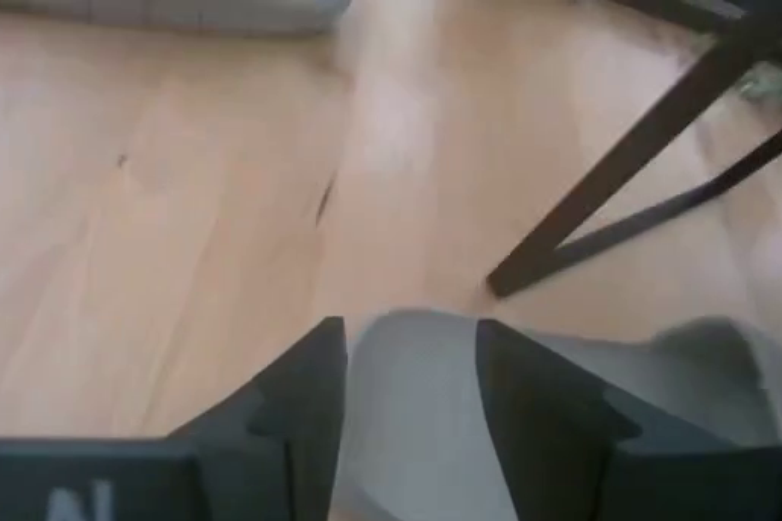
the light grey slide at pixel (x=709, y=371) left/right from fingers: 11.9 centimetres right
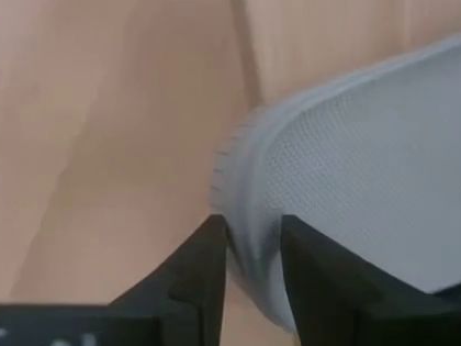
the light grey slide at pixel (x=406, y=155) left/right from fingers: 6.9 centimetres right
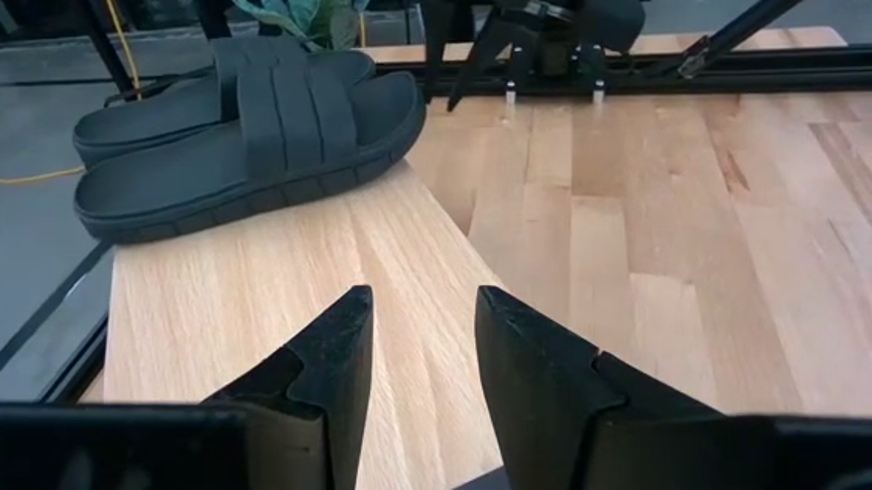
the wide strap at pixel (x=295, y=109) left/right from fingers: 6.5 centimetres left
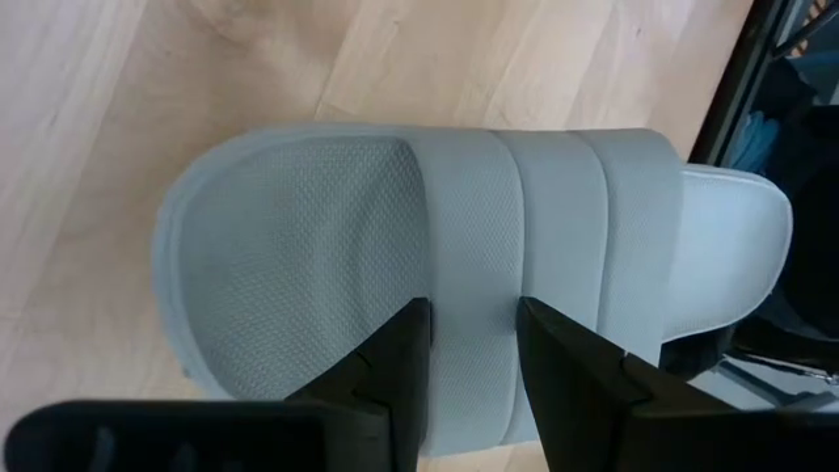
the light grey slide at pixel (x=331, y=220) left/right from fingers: 3.3 centimetres left
